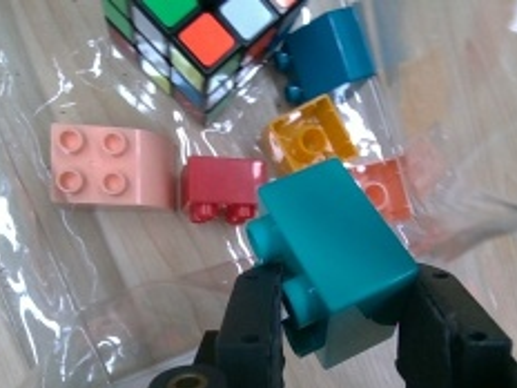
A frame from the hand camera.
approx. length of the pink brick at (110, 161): 4.7 cm
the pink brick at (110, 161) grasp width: 3.0 cm
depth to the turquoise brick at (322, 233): 9.3 cm
